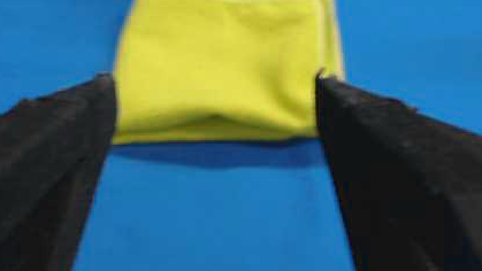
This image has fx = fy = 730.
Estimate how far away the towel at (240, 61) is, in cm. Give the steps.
Physical size ≈ 14.5 cm
Opposite edges: (115, 61), (342, 61)
Apparent size = 342 - 115 = 227 px
Distance from the camera = focal length · physical size / apparent size = 730 · 14.5 / 227 = 46.6 cm
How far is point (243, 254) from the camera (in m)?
0.360
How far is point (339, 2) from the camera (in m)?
0.539
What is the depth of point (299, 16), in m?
0.504
